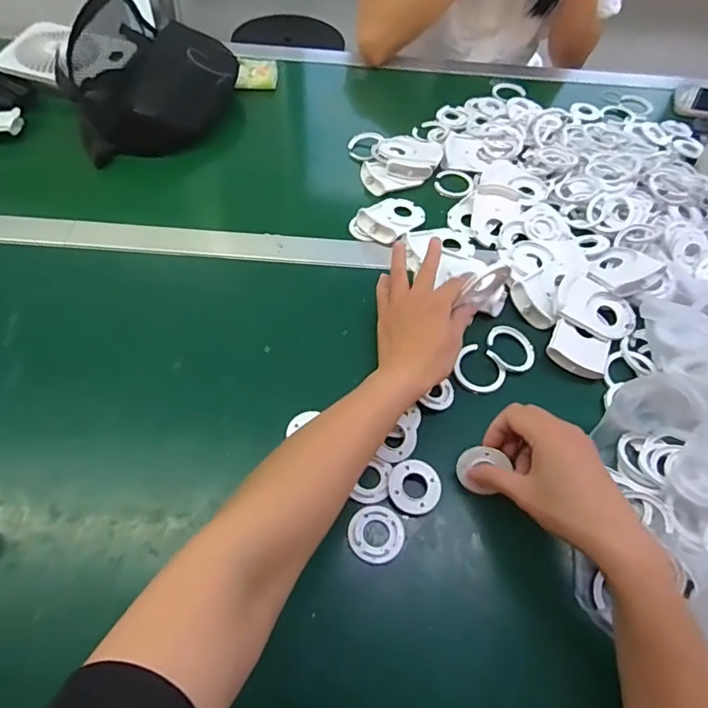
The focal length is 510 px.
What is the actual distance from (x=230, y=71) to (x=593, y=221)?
532 mm

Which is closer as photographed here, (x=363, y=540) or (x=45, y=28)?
(x=363, y=540)

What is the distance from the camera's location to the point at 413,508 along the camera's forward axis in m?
0.422

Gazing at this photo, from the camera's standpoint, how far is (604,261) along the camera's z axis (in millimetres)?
581

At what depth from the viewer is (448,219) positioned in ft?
2.065

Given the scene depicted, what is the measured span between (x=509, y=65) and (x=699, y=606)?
0.938 m

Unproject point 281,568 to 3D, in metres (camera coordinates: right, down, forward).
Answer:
(-0.041, 0.120, 0.288)

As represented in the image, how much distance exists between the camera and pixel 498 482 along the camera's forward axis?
40.4 centimetres

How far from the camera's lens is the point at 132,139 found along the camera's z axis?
25.79 inches

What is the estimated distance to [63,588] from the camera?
375 mm

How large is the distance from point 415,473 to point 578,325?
0.783ft

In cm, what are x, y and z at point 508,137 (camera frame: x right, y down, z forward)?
(21.0, -29.5, 69.8)

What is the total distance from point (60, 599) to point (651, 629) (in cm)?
39.7

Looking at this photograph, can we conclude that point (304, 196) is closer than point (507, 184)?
No

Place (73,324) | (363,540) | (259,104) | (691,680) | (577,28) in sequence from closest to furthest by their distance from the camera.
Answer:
(691,680)
(363,540)
(73,324)
(577,28)
(259,104)

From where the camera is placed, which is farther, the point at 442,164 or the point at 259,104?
the point at 259,104

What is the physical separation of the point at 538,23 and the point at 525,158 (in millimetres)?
413

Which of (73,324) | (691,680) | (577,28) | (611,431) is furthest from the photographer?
(577,28)

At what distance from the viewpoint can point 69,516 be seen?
0.406m

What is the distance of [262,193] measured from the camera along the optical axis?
2132mm

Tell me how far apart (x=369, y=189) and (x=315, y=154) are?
1532mm

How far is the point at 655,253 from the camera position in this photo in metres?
0.575

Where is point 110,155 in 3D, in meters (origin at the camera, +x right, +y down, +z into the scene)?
(-0.312, -0.255, 0.657)
